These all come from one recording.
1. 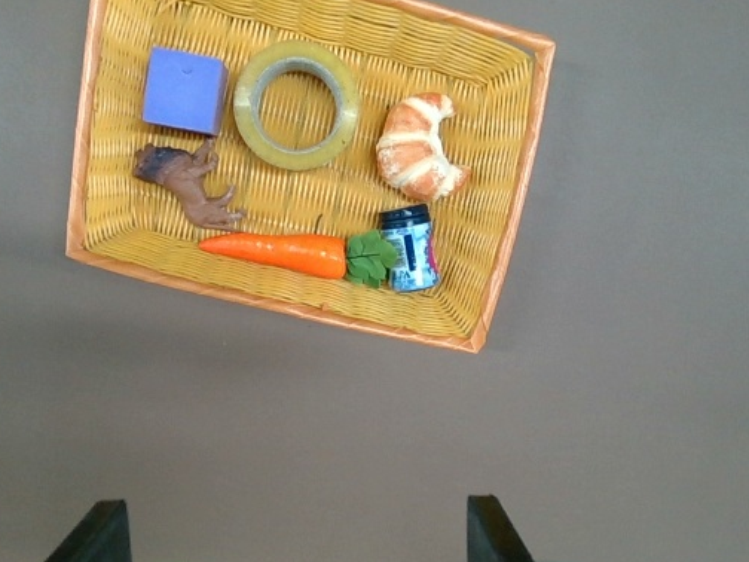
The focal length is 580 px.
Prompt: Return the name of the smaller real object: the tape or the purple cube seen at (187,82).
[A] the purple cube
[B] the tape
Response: [A] the purple cube

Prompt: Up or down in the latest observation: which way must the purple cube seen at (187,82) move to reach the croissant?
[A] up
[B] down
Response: [B] down

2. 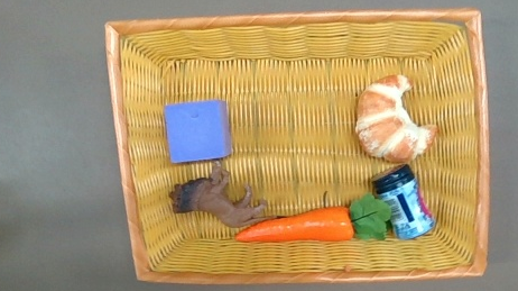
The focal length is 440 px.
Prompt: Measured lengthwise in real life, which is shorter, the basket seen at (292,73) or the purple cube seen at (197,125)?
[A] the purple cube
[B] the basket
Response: [A] the purple cube

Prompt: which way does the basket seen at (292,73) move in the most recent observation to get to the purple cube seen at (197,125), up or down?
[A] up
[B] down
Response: [B] down

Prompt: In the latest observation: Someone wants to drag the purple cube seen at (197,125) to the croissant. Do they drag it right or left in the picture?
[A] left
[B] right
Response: [B] right

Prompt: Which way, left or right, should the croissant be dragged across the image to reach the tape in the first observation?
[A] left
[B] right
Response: [A] left

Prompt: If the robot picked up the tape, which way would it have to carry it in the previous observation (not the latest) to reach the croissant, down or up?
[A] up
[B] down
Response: [B] down

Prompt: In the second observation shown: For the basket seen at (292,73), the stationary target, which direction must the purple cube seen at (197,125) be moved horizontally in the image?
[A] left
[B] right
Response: [B] right

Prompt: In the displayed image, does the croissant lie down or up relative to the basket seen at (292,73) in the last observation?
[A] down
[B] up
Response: [A] down

